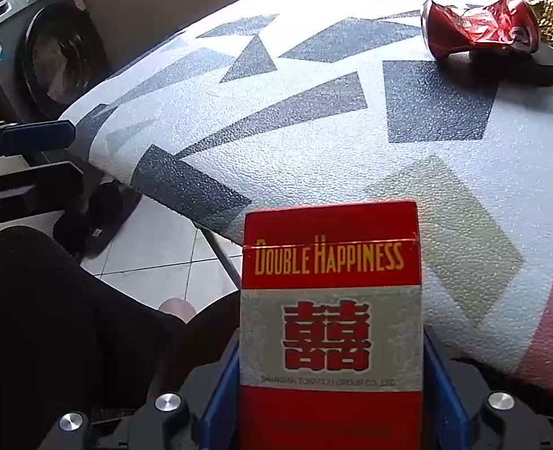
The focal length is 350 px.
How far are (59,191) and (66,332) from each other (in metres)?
0.199

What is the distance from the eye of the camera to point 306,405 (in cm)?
8.8

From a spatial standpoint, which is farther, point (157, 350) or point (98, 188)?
point (98, 188)

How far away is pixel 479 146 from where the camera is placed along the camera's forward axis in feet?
0.578

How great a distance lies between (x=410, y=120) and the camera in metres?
0.204

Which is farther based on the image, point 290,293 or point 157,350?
point 157,350

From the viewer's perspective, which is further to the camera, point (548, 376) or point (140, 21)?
point (140, 21)

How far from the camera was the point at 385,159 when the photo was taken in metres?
0.185

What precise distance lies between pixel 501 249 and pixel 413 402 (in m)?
0.091

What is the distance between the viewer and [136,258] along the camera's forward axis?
2.941 feet

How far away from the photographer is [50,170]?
0.372ft

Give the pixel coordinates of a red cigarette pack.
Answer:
(331,344)

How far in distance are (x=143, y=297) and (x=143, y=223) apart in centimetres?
26.0

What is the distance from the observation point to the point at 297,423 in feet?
0.286

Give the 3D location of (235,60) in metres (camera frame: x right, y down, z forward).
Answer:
(-0.048, -0.172, 0.335)

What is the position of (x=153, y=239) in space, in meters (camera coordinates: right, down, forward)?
(-0.344, 0.034, 0.926)

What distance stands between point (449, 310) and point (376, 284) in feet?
0.189

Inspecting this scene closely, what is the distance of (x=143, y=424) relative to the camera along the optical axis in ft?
0.225
